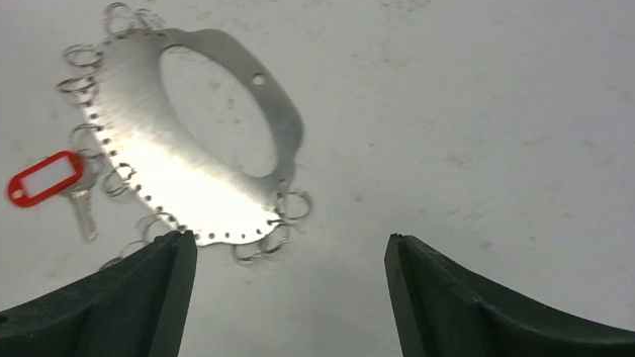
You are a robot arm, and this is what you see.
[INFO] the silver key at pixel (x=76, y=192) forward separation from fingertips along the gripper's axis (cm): 9
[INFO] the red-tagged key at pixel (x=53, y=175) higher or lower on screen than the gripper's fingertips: higher
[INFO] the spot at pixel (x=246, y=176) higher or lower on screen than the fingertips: higher
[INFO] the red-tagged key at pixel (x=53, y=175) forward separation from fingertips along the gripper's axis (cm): 10
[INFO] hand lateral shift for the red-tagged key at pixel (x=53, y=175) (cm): left 15
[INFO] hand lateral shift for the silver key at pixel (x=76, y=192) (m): left 0.14
